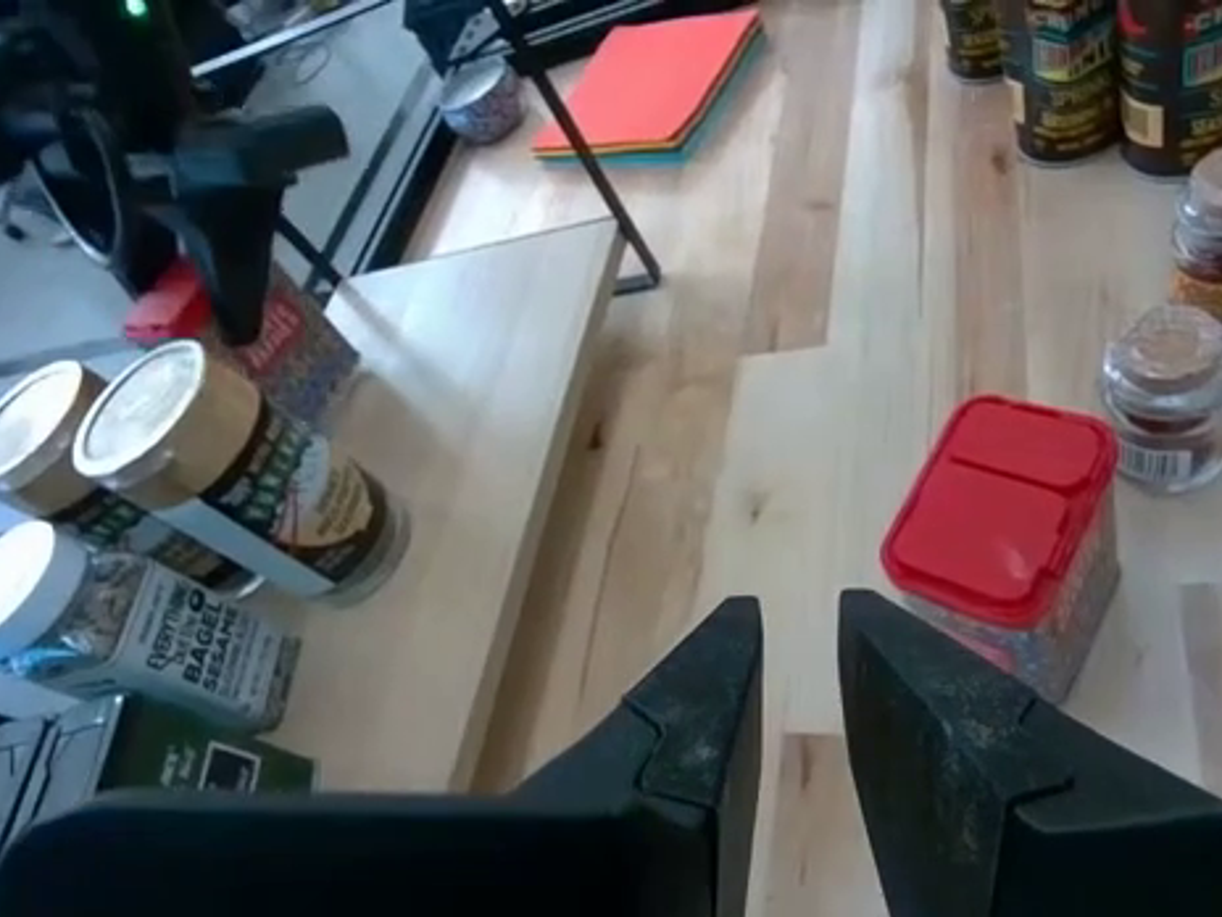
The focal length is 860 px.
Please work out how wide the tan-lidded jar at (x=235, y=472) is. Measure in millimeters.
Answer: Around 54 mm across.
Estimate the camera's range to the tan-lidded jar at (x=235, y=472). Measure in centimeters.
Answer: Somewhere near 29.6 cm.
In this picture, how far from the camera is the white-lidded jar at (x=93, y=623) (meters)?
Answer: The depth is 0.281 m.
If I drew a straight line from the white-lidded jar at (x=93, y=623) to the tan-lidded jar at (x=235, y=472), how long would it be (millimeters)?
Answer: Estimated: 66 mm.
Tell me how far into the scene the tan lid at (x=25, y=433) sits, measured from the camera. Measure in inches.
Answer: It's 12.4 in away.
